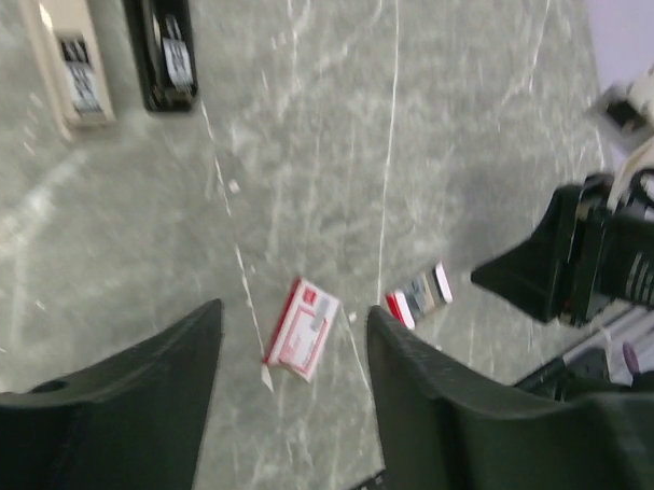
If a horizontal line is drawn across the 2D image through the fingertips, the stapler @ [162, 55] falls above it.
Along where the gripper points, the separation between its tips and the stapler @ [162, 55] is 0.168 metres.
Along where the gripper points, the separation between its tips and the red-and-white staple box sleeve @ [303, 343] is 0.071 metres.
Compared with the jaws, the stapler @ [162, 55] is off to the left.
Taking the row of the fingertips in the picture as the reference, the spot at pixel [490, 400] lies below it.
